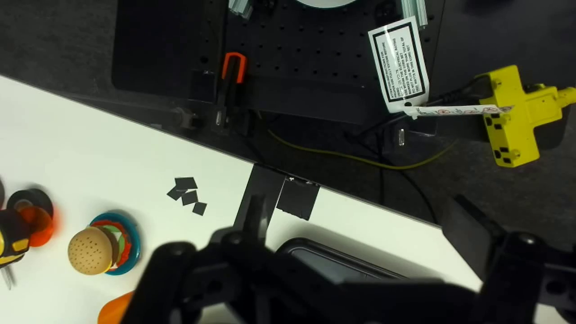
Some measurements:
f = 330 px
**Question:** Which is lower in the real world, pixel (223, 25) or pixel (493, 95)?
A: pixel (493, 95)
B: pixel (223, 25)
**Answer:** B

